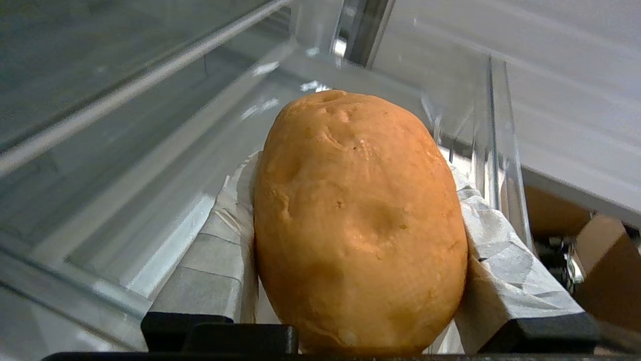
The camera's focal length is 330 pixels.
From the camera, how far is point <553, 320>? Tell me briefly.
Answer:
Approximately 7.0 cm.
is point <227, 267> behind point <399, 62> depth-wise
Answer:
No.
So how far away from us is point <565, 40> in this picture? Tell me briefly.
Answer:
Roughly 35.9 cm from the viewpoint.
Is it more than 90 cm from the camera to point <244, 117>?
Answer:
No.
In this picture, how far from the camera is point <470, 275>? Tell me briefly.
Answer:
Depth: 8.8 cm.
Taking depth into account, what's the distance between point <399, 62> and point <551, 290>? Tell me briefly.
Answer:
About 41.2 cm, straight-line.
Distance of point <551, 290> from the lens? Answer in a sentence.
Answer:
Its depth is about 7.8 cm.
